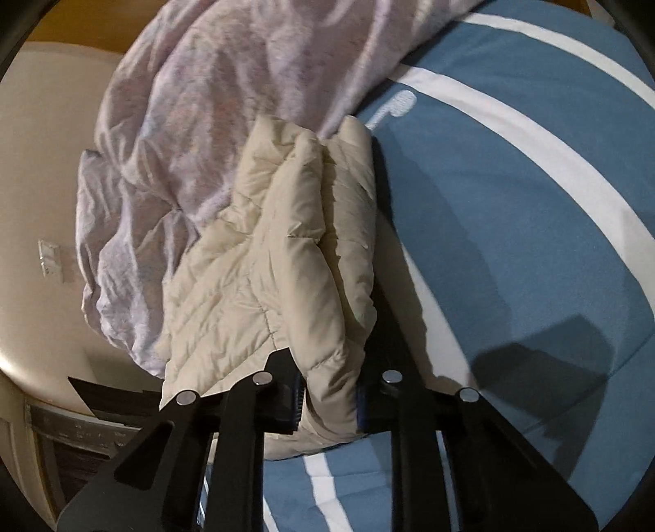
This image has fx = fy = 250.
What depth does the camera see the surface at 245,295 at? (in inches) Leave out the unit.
7
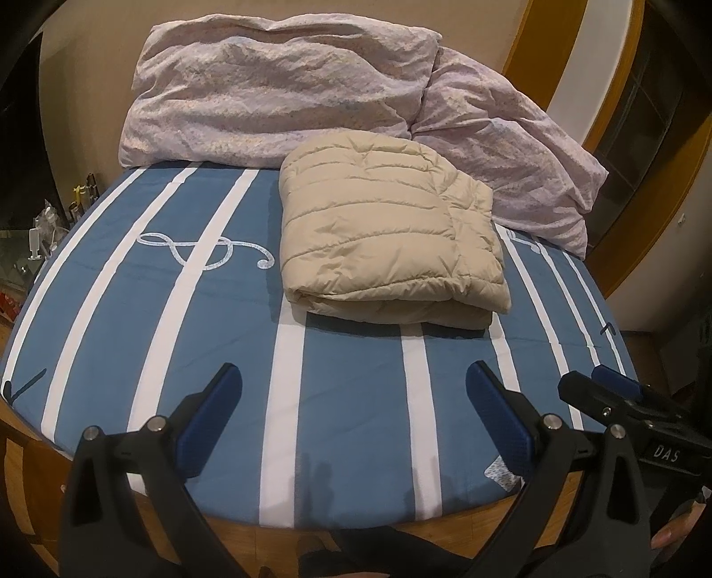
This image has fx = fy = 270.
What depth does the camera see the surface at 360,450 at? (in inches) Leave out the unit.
8
